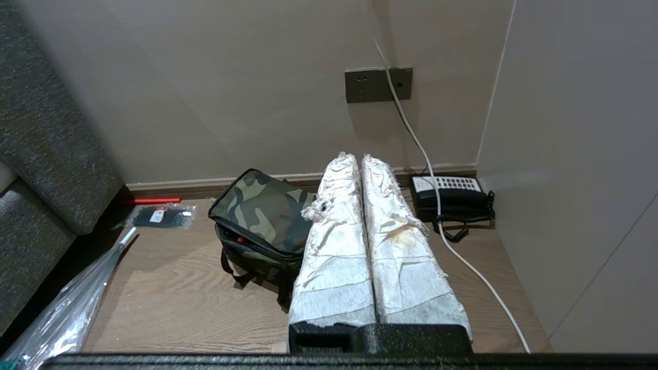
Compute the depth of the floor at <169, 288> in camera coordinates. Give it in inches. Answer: 35.0 in
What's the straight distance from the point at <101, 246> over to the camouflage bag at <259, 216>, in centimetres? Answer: 58.0 cm
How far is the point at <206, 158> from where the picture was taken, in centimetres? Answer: 104.7 cm
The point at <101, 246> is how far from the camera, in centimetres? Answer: 101.7 cm
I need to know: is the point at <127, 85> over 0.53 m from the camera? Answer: Yes
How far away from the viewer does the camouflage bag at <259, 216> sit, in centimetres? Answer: 82.3 cm
